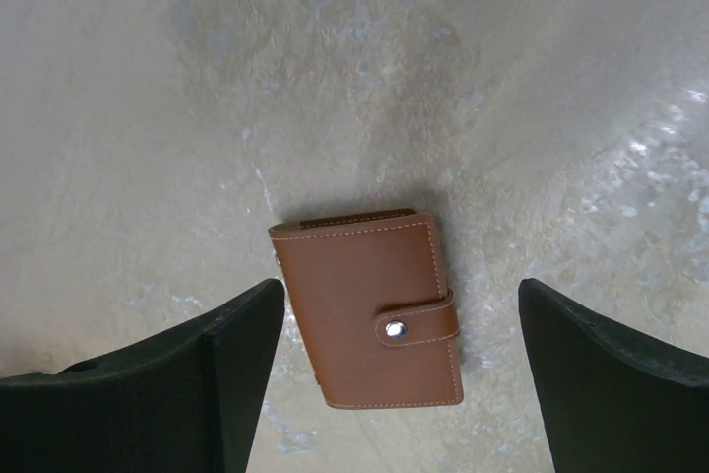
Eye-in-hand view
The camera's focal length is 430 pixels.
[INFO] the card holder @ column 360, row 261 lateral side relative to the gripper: Left
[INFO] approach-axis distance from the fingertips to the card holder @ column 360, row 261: 0.03m
